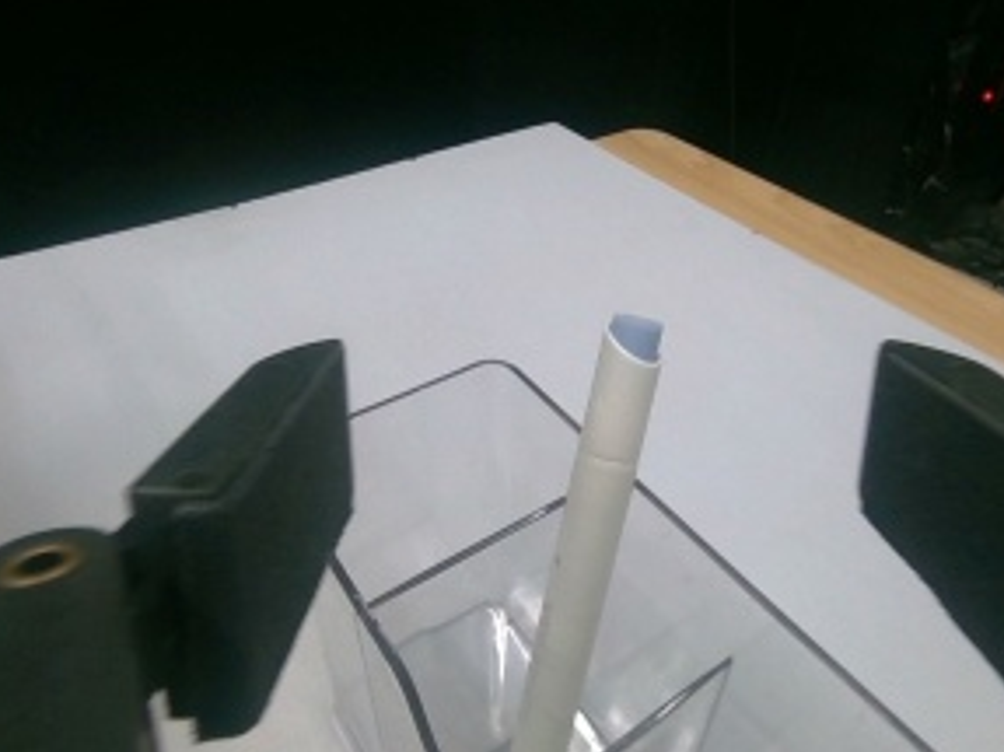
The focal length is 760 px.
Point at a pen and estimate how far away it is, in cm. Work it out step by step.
Pixel: (599, 480)
Edges: (561, 533), (616, 546)
Span in the image = √((616 - 561)² + (546 - 533)²) = 57 px
Actual span ≈ 1.2 cm
Distance from the camera = focal length · actual span / span in the image = 760 · 1.2 / 57 = 16.0 cm
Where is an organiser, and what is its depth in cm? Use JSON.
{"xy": [439, 617], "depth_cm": 15.7}
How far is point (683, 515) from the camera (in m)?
0.29
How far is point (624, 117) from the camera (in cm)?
133.1
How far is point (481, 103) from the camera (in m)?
1.06
